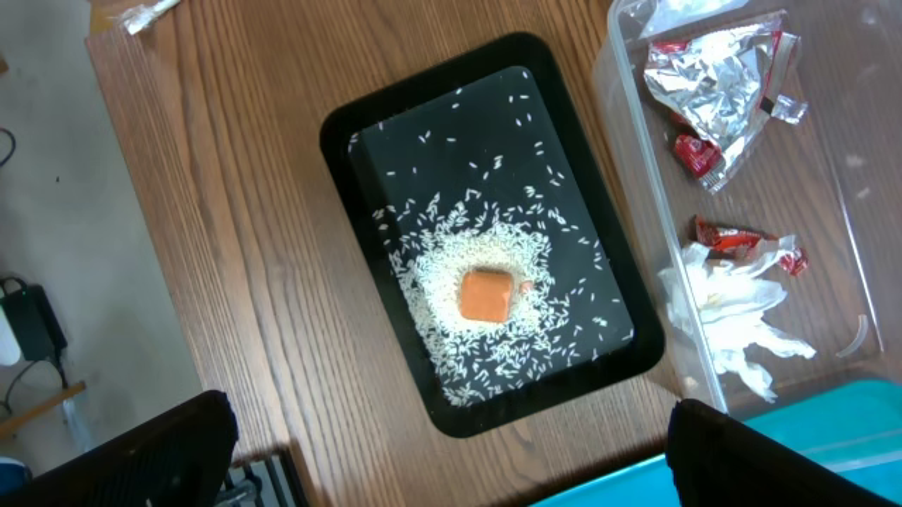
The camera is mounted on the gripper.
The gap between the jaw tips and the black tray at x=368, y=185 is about 31.2 centimetres.
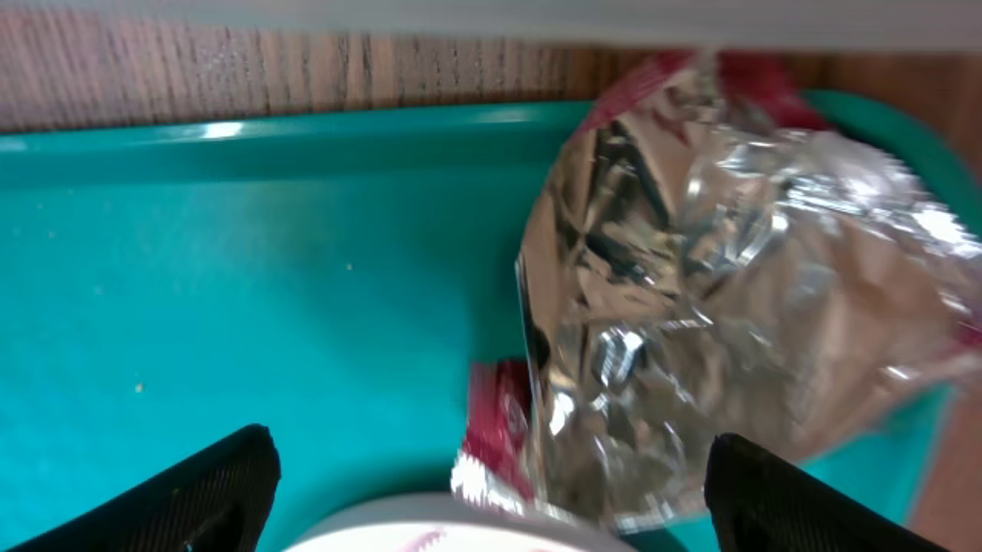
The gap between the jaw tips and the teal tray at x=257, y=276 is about 9.0 centimetres.
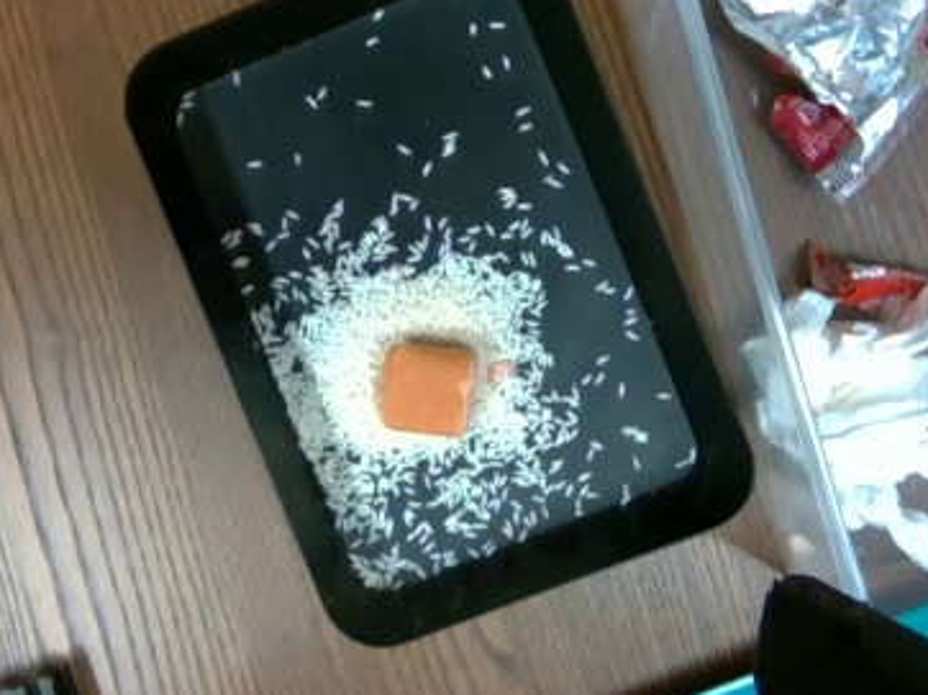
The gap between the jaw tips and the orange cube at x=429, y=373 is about 26.2 centimetres.
